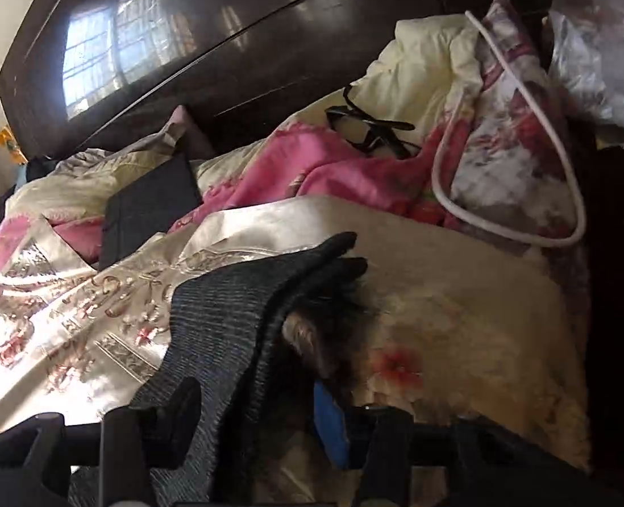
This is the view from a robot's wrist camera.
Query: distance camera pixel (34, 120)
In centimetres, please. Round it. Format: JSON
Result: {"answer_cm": 109}
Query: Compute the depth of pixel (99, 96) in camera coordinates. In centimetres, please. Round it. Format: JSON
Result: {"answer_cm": 85}
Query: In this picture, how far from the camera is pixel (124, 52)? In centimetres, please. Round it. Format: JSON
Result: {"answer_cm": 72}
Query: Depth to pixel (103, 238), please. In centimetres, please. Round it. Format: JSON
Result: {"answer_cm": 57}
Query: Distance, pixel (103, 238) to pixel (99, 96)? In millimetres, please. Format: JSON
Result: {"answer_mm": 485}
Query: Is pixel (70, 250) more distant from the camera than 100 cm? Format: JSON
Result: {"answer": false}
